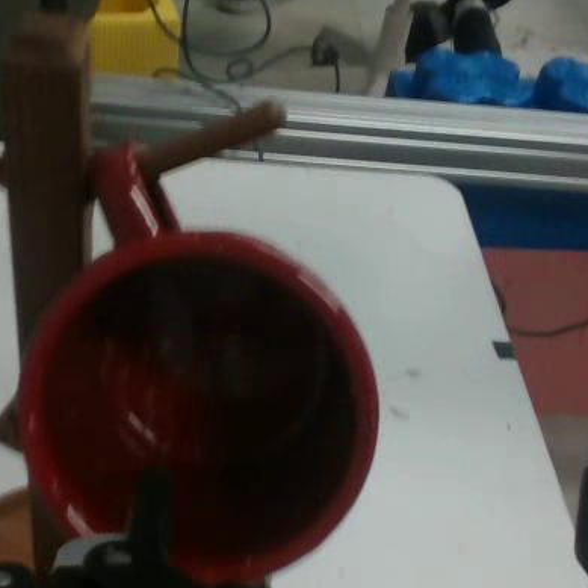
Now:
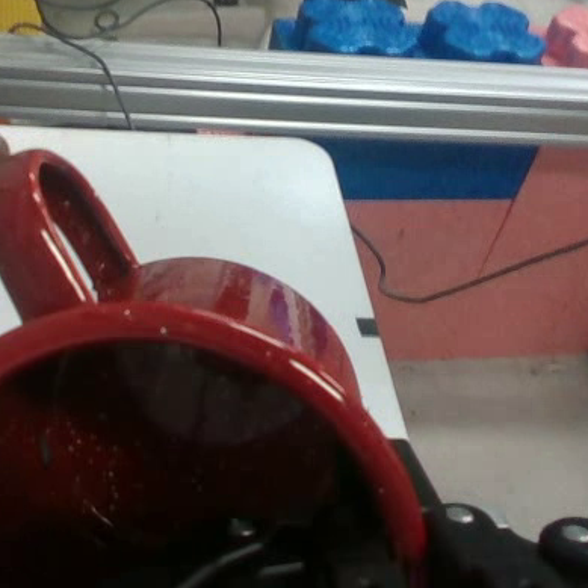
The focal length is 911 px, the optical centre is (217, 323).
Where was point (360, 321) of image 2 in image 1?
[496, 343]
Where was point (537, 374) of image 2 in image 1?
out of view
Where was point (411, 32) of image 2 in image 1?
[527, 85]
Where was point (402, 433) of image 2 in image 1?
[543, 448]
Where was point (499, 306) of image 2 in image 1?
out of view
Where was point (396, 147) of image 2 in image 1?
[509, 195]
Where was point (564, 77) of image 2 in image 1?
out of view
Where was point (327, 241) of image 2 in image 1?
[461, 269]
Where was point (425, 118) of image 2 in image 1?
[543, 166]
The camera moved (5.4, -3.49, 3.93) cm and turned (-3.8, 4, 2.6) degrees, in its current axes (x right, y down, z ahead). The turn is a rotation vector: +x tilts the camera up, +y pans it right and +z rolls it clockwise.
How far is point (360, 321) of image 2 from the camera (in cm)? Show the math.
Same point in image 1: (496, 343)
Lens distortion: small
Without the rotation = (496, 343) rotated by (3.8, -4, -2.6) degrees = (427, 272)
Shift in x = 427 − 360 = 67 px
Pixels from centre = 427 − 217 = 210 px
Depth = (focal length × move right − pixels from centre × move ahead) ÷ shift = (911 × 5.4 − 210 × 3.93) ÷ 67 = (4919.4 − 825.3) ÷ 67 = 4094.1 ÷ 67 = 61.1 cm
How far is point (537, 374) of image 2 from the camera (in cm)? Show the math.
Same point in image 1: out of view, so can't triangulate
Depth by eye ≈ 138.8 cm
